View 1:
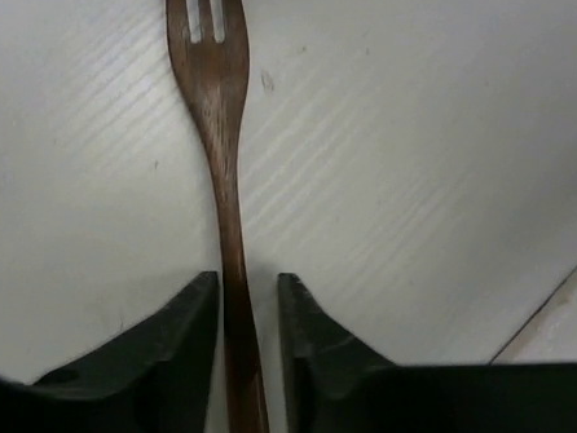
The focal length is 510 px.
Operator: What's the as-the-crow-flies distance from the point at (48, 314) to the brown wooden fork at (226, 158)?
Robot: 6.9 cm
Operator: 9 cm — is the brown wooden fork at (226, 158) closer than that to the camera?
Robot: no
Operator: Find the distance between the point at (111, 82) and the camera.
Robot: 14.8 cm
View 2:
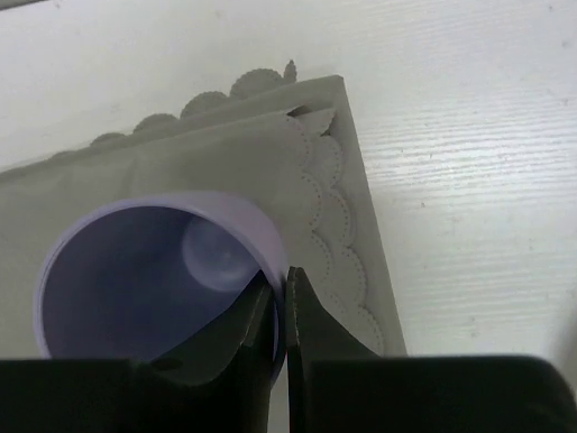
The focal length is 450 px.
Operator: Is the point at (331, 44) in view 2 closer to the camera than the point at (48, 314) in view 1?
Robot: no
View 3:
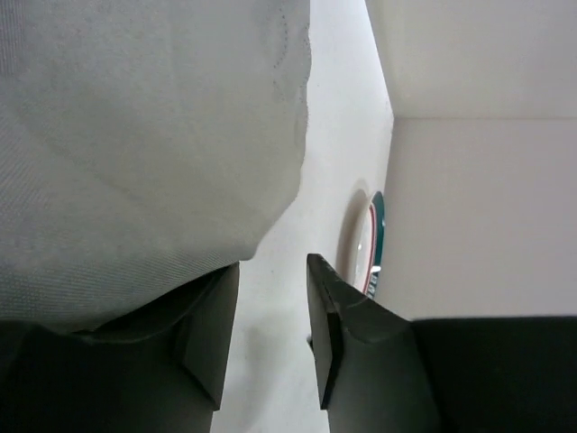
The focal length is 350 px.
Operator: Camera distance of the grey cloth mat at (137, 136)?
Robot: 11.6 cm
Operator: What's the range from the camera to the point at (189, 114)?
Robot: 14.2 cm
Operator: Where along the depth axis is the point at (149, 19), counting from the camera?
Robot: 11.7 cm
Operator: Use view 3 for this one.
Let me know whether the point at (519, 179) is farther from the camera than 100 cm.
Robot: no
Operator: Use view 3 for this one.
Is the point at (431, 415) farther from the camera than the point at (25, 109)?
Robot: no
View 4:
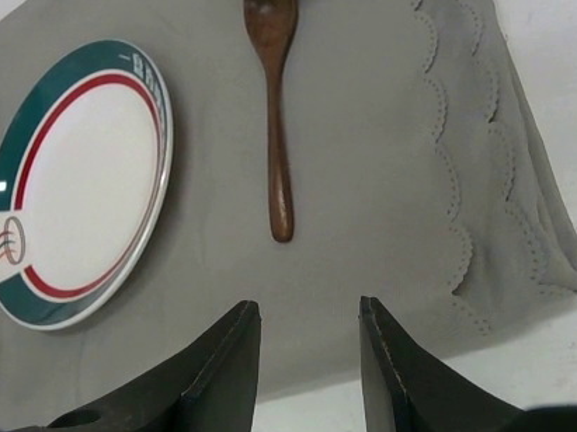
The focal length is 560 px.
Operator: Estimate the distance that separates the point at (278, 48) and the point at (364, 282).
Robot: 14.4 cm
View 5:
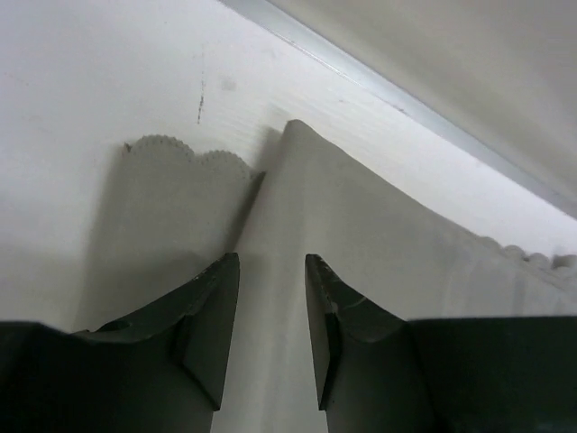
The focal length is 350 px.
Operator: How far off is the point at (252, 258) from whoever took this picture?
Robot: 15.3 cm
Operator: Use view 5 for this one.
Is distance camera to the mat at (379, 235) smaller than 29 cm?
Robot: yes
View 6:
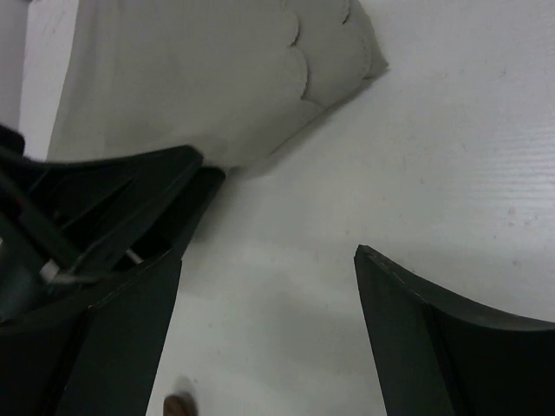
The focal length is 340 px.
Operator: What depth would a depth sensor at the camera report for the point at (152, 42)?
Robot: 29.3 cm
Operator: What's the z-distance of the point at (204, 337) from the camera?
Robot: 25.9 cm
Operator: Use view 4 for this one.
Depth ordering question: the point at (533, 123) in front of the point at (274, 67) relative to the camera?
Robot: yes
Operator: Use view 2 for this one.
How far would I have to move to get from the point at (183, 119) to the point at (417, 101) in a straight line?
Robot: 14.5 cm
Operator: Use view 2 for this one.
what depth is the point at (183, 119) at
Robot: 28.1 cm
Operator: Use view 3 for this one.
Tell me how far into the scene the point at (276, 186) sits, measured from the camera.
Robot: 23.3 cm
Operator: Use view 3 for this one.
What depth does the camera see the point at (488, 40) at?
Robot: 47.6 cm
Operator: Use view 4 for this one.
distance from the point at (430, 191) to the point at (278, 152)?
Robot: 9.0 cm
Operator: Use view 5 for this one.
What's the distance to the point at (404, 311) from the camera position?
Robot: 20.9 cm
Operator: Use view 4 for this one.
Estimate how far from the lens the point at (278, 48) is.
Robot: 31.5 cm
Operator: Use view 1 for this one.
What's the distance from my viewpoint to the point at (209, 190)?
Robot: 15.1 cm
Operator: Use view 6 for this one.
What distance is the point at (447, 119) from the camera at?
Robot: 16.2 cm
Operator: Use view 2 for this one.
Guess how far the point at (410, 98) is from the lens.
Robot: 26.3 cm
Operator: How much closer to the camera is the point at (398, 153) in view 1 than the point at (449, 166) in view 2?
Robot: 9.8 cm
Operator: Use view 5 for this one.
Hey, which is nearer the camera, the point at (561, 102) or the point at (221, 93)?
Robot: the point at (221, 93)
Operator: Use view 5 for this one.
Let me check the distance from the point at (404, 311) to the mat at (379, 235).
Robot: 5.0 cm
